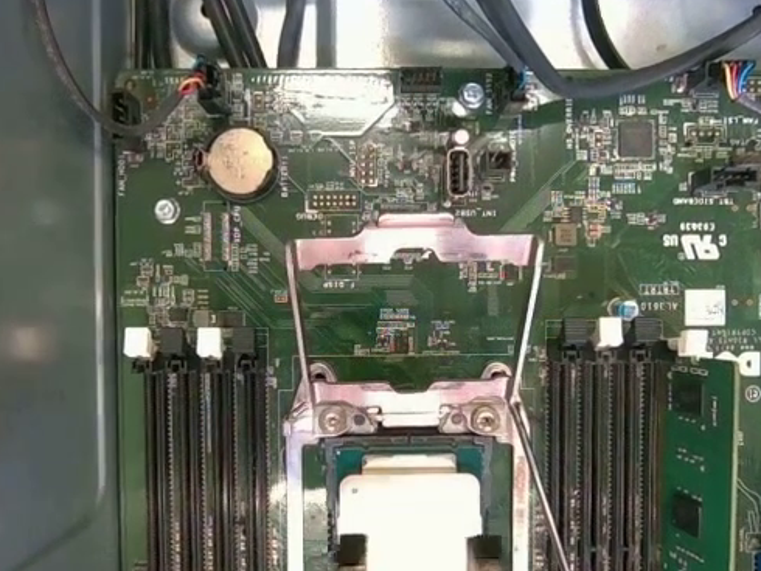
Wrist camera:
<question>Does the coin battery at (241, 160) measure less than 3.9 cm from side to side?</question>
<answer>yes</answer>
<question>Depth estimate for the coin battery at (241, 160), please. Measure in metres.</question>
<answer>Roughly 0.184 m from the viewpoint.</answer>
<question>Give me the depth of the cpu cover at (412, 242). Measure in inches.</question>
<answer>About 7.5 in.</answer>
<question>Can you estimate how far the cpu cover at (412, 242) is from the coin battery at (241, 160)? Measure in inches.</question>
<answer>Best guess: 2.2 in.</answer>
